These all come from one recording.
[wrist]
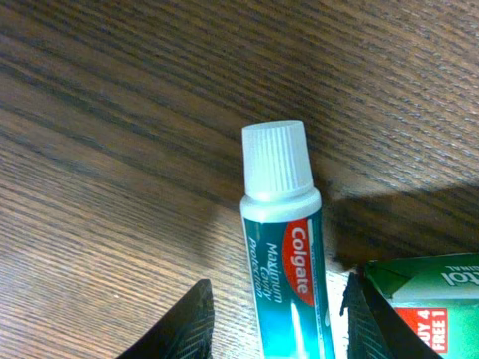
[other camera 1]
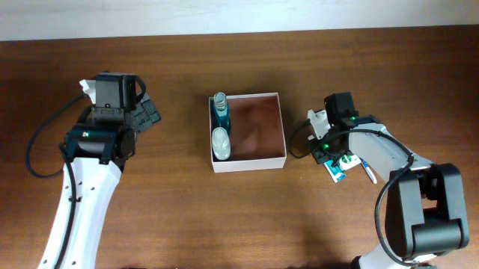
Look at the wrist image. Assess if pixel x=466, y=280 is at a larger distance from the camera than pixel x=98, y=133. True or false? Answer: false
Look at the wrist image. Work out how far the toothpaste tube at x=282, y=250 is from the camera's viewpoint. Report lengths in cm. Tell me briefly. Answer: The distance between the lens and the toothpaste tube at x=282, y=250 is 7.9 cm.
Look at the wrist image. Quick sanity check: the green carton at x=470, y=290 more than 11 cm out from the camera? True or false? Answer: false
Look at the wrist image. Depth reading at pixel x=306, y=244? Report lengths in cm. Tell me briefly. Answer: In camera coordinates, pixel x=306, y=244 has a depth of 7.9 cm.
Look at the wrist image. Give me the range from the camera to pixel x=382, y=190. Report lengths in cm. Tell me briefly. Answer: Pixel x=382, y=190 appears at a camera distance of 9.6 cm.
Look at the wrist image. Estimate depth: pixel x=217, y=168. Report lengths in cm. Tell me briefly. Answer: The camera sees pixel x=217, y=168 at a depth of 10.0 cm.
